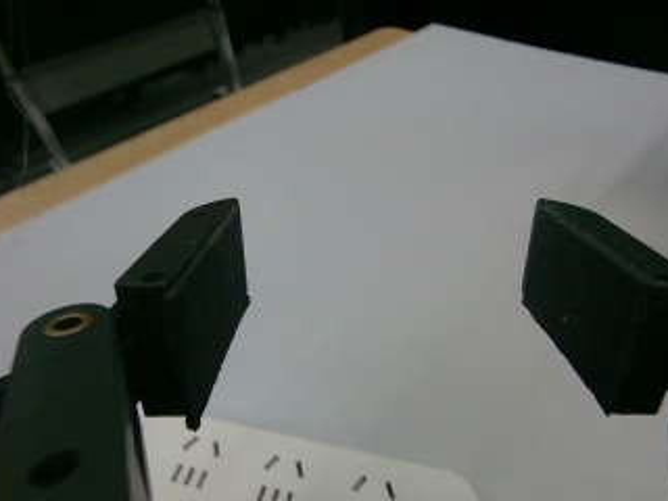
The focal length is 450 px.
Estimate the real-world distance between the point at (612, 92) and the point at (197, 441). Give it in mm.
552

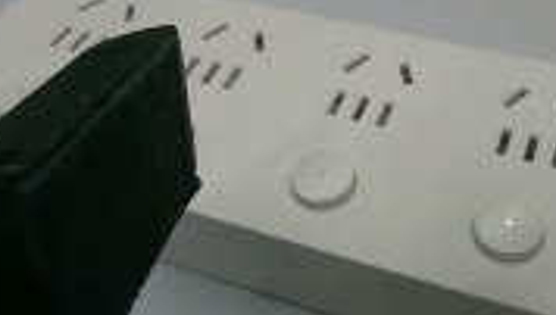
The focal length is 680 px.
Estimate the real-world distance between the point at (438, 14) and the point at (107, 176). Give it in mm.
168

